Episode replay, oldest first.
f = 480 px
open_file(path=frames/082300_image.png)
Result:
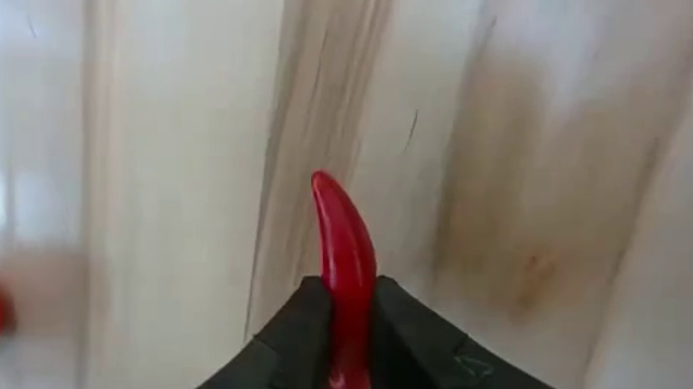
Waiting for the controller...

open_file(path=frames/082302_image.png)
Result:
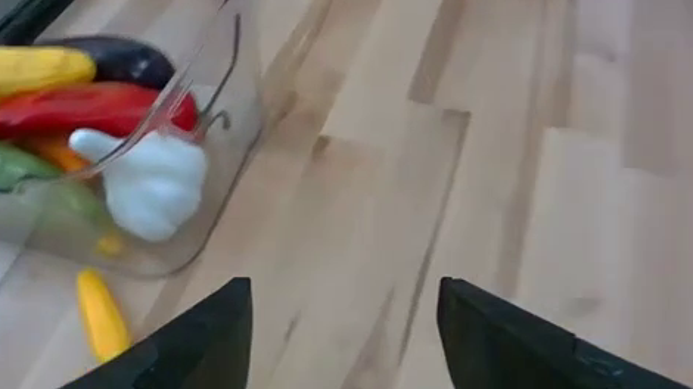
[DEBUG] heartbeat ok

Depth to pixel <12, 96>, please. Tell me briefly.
Roughly 26.5 centimetres.
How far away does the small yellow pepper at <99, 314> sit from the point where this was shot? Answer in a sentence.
That's 23.4 centimetres.
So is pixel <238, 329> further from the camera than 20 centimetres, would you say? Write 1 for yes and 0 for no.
0
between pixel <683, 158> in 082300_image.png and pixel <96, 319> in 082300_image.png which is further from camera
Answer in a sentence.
I think pixel <96, 319> in 082300_image.png.
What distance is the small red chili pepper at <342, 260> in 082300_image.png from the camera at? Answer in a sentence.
The camera is 10.2 centimetres from the small red chili pepper at <342, 260> in 082300_image.png.
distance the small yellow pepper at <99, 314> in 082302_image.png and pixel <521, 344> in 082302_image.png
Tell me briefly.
Straight line: 22.6 centimetres.
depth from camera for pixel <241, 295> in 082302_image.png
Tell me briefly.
Roughly 9.3 centimetres from the viewpoint.
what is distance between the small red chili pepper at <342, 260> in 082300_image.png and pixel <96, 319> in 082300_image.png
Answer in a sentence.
I get 9.0 centimetres.
